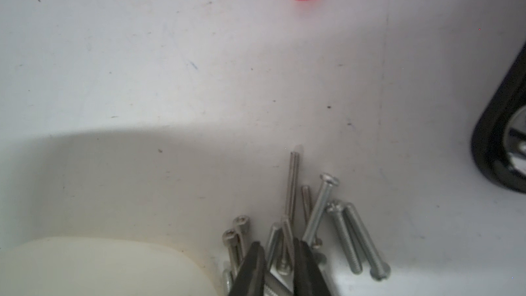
Q1. What left-right and up-down translation of the end effector aligns it with the thicker grey bolt @ column 335, row 209, leaving depth alone? Use cm. Round it. Format: JSON Positive means left and down.
A1. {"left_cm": -3, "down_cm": -1}

